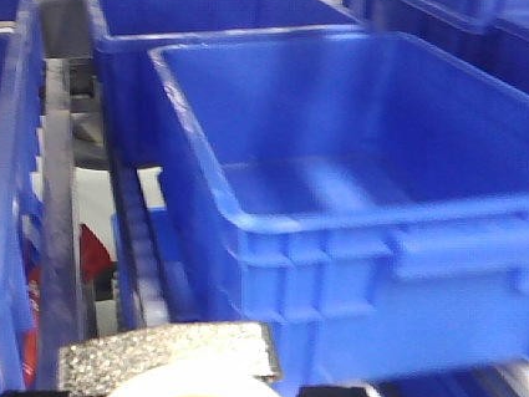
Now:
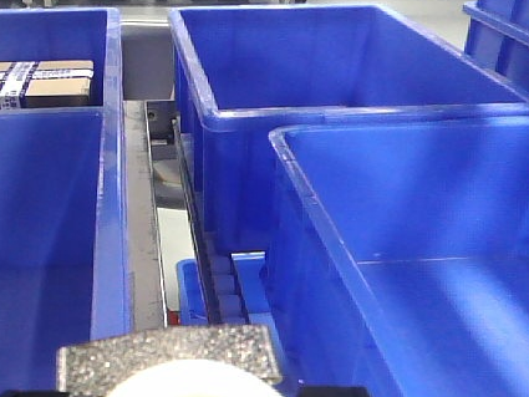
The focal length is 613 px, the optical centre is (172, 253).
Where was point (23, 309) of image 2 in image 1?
out of view
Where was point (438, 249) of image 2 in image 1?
[300, 150]
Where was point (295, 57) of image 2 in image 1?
[195, 15]
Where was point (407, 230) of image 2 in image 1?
[274, 135]
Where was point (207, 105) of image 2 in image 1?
[100, 32]
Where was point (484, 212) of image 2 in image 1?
[334, 116]
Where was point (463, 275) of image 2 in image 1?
[321, 169]
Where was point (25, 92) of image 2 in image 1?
out of view
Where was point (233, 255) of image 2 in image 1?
[134, 164]
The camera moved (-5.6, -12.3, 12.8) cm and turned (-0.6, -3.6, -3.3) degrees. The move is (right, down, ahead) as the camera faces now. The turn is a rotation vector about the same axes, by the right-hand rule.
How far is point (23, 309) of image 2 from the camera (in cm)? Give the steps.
In image 1: out of view, so can't triangulate
Depth by eye ≈ 56.5 cm
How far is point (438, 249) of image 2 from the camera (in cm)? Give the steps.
In image 1: (300, 150)
Lens distortion: small
Without the rotation = (300, 150) rotated by (0.6, 3.6, 3.3) degrees = (347, 151)
Shift in y = 151 − 249 = -98 px
Pixels from centre = 151 − 253 = -102 px
Depth = (focal length × move down − pixels from centre × move ahead) / shift = (613 × (-12.3) − (-102) × 12.8) / (-98) = (-7539.9 − (-1305.6)) / (-98) = -6234.3 / (-98) = 63.6 cm
